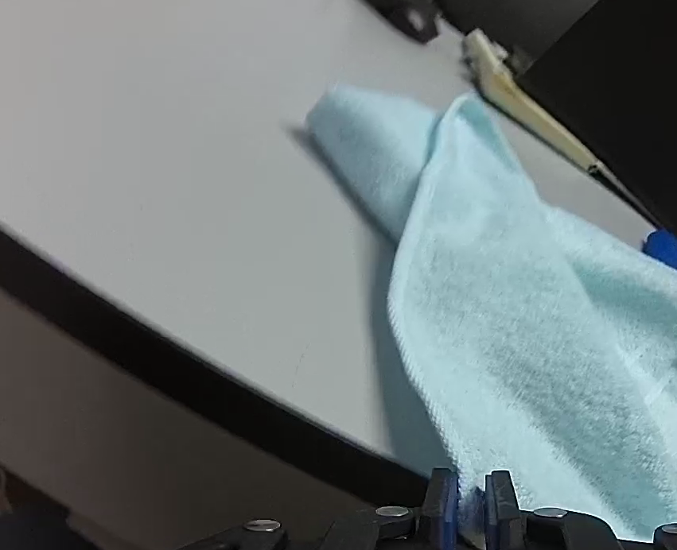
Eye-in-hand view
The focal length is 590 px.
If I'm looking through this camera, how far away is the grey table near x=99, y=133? 21.7 cm
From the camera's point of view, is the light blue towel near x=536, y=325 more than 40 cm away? no
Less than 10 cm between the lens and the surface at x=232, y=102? no
